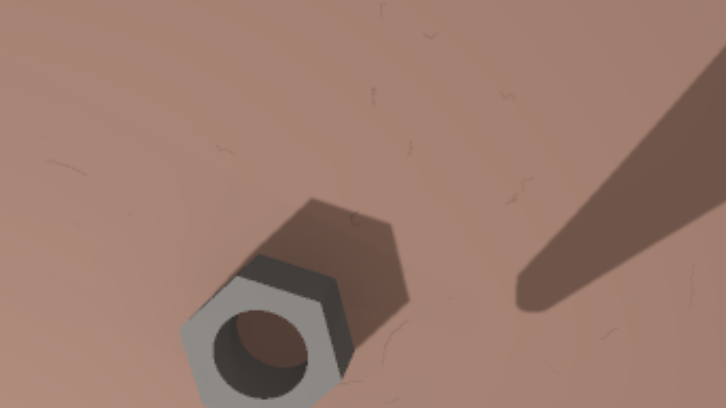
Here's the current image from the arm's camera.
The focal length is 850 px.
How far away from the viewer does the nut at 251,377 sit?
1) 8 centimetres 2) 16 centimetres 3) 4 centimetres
2
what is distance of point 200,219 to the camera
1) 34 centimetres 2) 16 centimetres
2
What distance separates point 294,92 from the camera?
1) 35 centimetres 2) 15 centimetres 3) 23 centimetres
2
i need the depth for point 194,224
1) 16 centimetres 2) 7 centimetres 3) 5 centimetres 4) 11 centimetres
1
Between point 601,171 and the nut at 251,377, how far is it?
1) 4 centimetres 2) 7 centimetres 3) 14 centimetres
2
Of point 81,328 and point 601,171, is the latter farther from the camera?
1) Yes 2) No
2
